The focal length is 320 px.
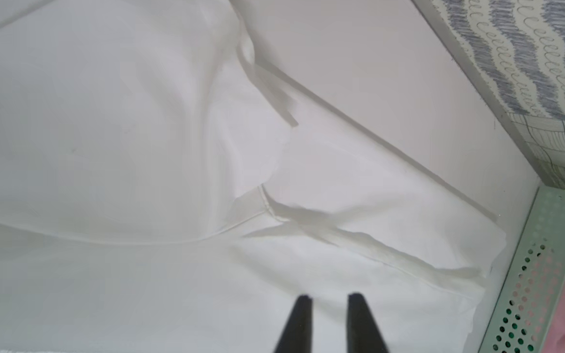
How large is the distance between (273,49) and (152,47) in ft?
0.297

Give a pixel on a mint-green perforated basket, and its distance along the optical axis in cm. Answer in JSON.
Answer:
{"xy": [540, 262], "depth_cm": 51.1}

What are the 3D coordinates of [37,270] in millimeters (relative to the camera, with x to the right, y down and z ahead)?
(-150, 52, 240)

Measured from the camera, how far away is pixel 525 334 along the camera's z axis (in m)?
0.508

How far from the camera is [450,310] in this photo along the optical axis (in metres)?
0.466

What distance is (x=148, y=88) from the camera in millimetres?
237

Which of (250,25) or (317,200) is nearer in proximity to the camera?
(250,25)

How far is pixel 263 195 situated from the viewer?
29.6 centimetres

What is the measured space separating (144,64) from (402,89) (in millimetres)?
253

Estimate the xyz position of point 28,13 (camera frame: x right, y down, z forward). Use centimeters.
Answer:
(-14.5, -9.0, 20.1)

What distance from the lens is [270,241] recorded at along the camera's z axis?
31.0cm

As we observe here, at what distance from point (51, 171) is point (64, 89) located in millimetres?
49

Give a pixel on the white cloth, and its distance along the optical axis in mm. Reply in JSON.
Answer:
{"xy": [74, 97], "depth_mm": 222}

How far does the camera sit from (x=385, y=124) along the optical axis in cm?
34.1

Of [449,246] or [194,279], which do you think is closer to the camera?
[194,279]

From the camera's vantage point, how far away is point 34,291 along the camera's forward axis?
0.242 meters

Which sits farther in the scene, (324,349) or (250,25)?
(324,349)

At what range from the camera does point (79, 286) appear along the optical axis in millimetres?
252

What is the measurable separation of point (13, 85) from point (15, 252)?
0.095 meters
